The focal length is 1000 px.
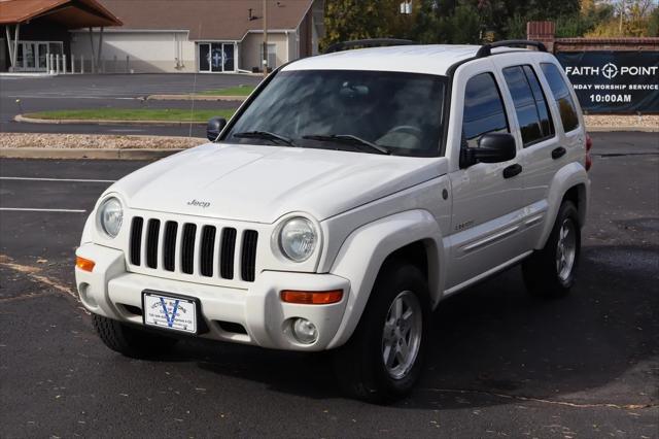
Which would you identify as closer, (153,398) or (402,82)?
(153,398)

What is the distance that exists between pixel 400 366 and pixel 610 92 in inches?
875

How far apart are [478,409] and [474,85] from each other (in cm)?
225

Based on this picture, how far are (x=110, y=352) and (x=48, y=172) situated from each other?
9.30 meters

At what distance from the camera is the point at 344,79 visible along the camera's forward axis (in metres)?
6.54

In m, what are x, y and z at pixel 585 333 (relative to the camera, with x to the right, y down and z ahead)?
(1.76, 0.78, 6.86)

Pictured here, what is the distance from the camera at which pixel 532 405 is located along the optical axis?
5.41 metres

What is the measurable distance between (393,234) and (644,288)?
12.3 ft

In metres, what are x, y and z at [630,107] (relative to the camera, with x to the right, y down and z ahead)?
(7.94, -2.94, 26.31)

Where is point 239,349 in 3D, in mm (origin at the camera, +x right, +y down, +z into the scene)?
(-564, 816, 6254)

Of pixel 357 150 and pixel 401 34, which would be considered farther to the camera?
pixel 401 34

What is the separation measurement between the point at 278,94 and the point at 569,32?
1772 inches

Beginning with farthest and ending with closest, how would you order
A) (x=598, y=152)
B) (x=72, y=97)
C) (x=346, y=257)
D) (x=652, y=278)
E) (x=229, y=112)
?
(x=72, y=97)
(x=229, y=112)
(x=598, y=152)
(x=652, y=278)
(x=346, y=257)

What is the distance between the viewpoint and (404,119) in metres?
6.18

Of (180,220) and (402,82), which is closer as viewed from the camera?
(180,220)

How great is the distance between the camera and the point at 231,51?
69.9 m

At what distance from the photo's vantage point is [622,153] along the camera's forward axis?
18469 millimetres

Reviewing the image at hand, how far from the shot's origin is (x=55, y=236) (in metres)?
10.0

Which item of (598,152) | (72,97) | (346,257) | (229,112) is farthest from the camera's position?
(72,97)

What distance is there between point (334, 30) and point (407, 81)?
47945 millimetres

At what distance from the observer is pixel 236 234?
5031mm

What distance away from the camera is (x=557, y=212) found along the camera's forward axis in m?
7.54

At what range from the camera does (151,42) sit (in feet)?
234
